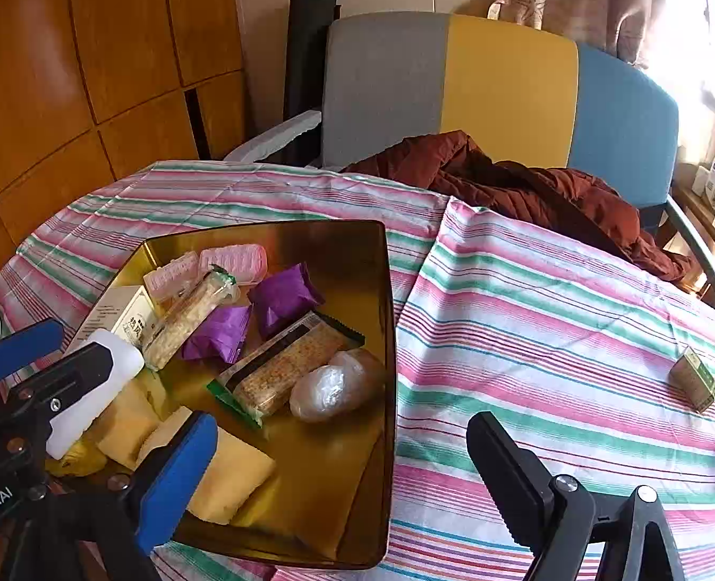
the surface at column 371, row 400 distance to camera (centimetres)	22.9
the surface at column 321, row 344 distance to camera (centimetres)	24.1
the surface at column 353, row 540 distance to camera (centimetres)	15.9
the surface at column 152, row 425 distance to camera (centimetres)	17.1
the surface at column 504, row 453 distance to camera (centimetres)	8.2
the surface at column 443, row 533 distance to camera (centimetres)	15.5
